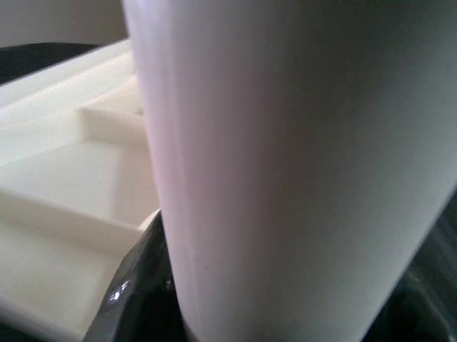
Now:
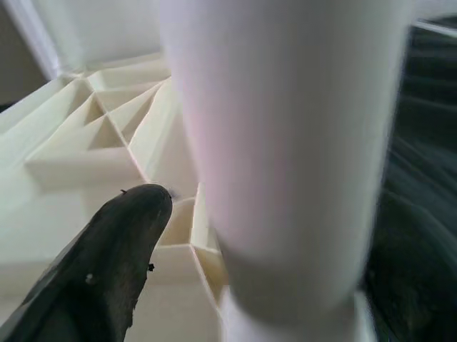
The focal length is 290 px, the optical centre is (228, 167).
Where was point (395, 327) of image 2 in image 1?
out of view
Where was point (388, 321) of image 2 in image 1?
out of view
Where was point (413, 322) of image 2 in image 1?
out of view
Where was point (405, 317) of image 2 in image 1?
out of view
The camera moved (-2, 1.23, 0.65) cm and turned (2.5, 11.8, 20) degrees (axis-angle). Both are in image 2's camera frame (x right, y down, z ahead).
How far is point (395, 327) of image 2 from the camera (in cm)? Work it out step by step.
In image 1: out of view, so can't triangulate
Estimated depth ≈ 6.5 cm
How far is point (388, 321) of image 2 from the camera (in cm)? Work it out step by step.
In image 1: out of view, so can't triangulate
Estimated depth ≈ 6.7 cm
